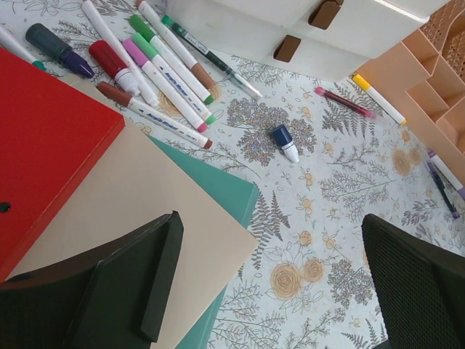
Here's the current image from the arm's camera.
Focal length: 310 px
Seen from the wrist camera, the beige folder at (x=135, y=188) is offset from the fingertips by 12.5 cm to the left.
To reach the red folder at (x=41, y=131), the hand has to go left.
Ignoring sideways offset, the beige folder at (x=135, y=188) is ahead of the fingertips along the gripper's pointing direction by 9.4 cm.
